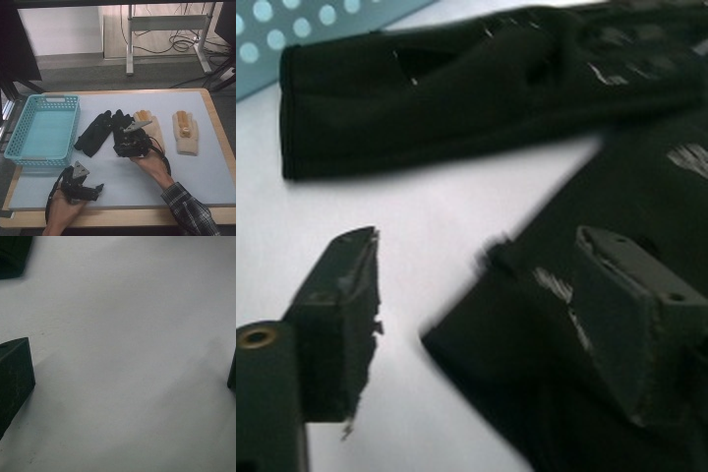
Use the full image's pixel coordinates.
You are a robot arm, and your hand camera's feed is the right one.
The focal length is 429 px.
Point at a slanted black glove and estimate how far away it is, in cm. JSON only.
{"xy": [486, 89], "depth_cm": 18.1}
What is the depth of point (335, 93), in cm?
19.2
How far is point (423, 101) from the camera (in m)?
0.18
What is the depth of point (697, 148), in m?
0.17
